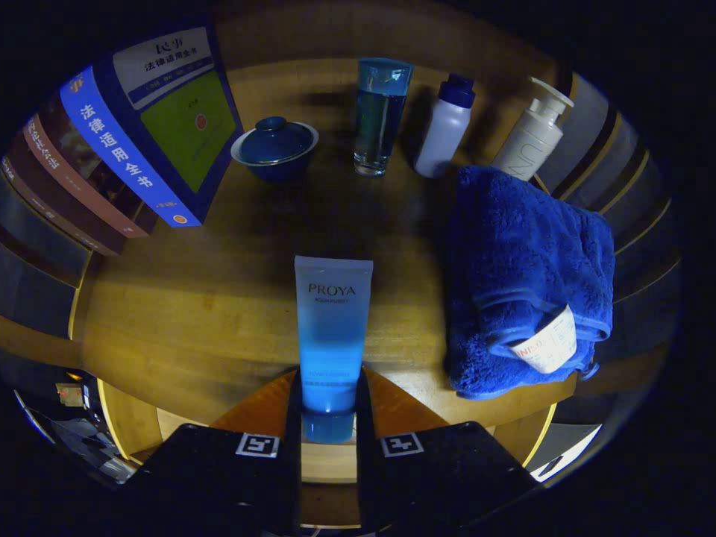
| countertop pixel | (206,314) |
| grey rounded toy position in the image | No grey rounded toy in this image. |
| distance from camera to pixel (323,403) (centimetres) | 11.4 |
